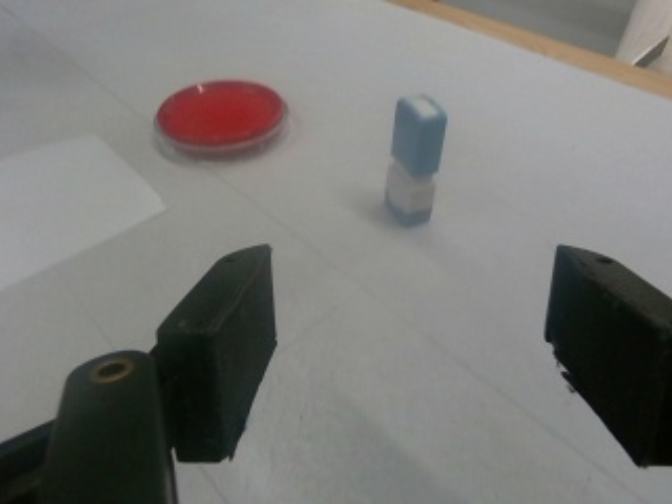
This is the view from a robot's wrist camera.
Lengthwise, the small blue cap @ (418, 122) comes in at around 1.4 inches.
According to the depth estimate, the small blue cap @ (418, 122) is 7.6 inches from the camera.
